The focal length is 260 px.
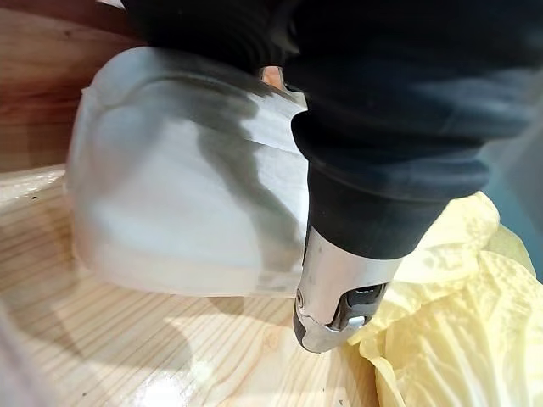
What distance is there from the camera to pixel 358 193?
0.071m

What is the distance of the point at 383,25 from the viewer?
48mm

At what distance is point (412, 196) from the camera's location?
67 millimetres

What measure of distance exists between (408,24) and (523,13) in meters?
0.019

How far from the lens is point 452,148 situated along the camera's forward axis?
0.201 ft

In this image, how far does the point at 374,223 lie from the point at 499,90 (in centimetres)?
3.9

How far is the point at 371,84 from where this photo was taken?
0.054 m

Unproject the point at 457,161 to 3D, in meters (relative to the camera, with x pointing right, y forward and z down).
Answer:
(0.045, 0.064, -0.012)

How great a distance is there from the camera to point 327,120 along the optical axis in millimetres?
66

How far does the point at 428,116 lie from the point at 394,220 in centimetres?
2.9

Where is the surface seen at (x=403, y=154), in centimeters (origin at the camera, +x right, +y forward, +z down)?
(3.1, 6.3, -1.4)

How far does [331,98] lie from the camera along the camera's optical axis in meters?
0.060

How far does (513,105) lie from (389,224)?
1.44 inches

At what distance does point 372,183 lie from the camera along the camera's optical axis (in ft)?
0.215

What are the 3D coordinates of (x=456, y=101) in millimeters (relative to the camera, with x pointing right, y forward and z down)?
(36, 52, -22)

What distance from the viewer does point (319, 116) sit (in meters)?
0.067
